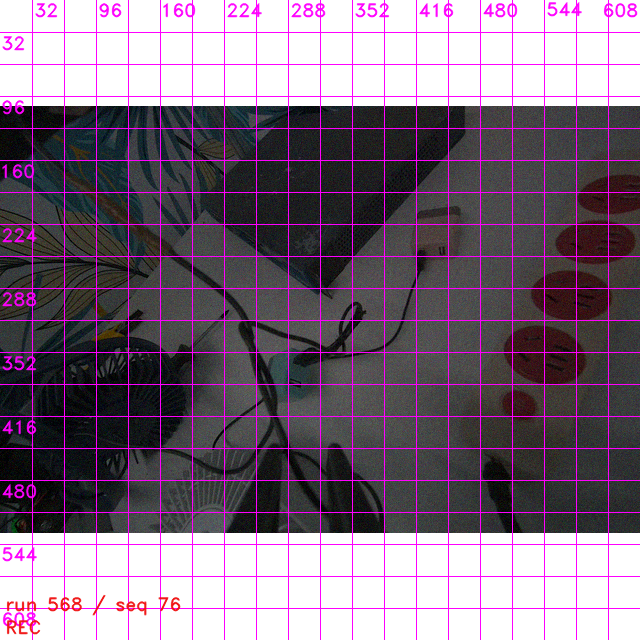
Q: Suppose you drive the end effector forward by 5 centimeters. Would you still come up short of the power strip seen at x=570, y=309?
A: Yes
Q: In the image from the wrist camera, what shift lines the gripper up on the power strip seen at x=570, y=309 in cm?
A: 17 centimeters to the right; 2 centimeters up
